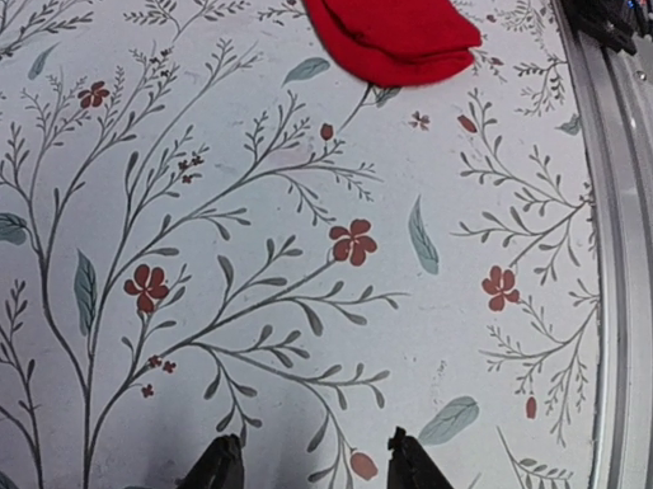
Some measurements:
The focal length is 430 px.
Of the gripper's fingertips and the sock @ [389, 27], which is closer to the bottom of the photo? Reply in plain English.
The gripper's fingertips are nearer the bottom of the photo than the sock @ [389, 27].
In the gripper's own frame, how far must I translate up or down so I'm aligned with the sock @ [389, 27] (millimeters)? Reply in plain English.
Move the gripper 97 millimeters up.
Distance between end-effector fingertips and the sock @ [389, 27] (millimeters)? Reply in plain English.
I estimate 185 millimeters.
